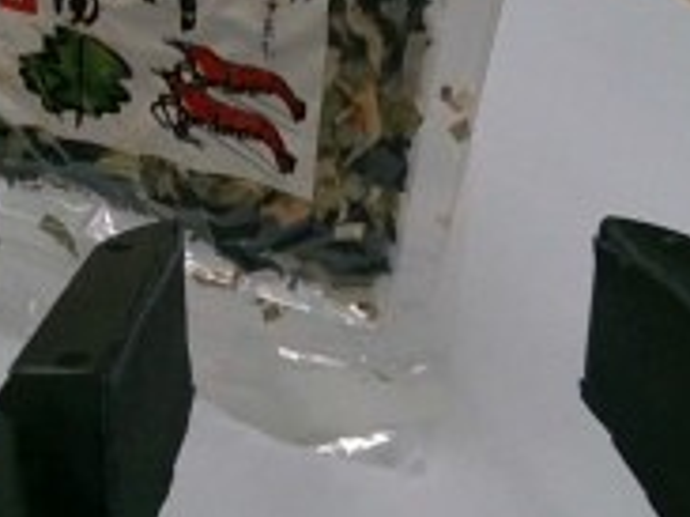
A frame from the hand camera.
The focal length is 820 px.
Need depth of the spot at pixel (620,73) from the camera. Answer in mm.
409 millimeters from the camera.
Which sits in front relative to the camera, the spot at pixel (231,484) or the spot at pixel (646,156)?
The spot at pixel (231,484) sits closer.
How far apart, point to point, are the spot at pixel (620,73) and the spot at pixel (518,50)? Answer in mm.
That's roughly 51 millimeters.
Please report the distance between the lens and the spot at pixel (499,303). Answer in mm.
The depth is 300 millimeters.
